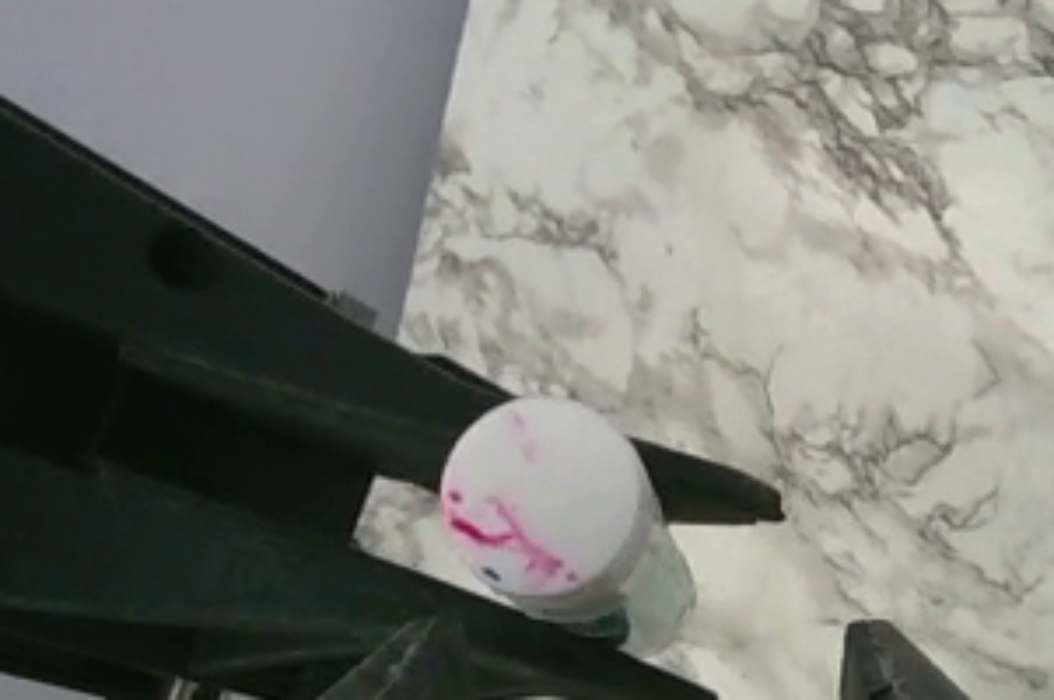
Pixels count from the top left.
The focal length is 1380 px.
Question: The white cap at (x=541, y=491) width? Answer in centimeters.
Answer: about 2.0 cm

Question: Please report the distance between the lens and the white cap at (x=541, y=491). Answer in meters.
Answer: about 0.133 m

